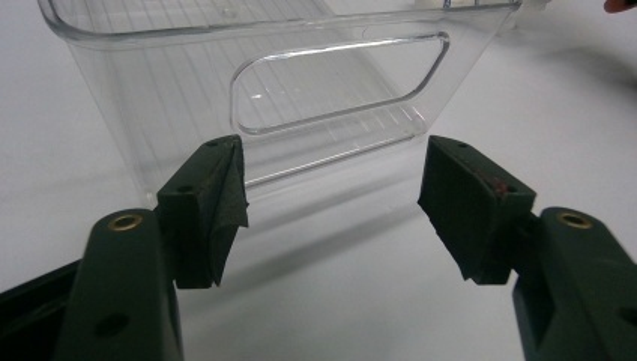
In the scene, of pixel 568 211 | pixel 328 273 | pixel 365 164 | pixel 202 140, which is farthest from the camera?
pixel 365 164

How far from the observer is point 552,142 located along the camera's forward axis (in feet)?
0.698

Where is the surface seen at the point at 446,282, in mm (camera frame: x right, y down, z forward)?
(56, 44, 140)

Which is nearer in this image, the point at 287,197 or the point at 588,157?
the point at 287,197

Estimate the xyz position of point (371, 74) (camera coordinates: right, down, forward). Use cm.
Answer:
(3.6, -6.9, 21.1)

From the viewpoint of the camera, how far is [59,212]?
0.395 feet

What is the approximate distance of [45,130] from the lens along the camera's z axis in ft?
0.453

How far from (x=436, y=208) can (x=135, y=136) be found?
0.092 metres

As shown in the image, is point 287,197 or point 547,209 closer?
point 547,209

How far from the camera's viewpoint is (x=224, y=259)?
0.088 meters

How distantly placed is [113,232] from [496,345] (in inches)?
5.55

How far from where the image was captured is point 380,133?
7.12 inches

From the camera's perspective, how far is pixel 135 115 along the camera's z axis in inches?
3.39

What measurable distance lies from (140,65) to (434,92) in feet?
0.425

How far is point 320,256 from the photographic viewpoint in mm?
134

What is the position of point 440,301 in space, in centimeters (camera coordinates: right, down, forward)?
(5.1, 5.0, 13.4)

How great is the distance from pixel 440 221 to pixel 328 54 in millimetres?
152

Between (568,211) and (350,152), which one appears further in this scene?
(350,152)

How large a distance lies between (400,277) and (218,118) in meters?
0.096

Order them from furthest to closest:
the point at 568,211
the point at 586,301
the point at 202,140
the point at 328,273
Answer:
1. the point at 328,273
2. the point at 202,140
3. the point at 568,211
4. the point at 586,301

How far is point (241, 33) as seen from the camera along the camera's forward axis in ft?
0.254

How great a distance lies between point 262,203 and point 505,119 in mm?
174

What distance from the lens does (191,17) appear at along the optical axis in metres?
0.202
